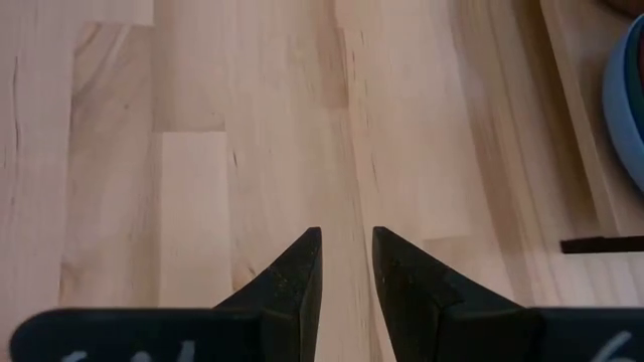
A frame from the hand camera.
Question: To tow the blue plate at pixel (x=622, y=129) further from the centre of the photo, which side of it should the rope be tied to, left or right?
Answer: Right.

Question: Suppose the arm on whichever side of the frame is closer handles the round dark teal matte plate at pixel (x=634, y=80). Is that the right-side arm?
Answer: Yes.

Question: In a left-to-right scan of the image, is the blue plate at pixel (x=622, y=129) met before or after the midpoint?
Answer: After.

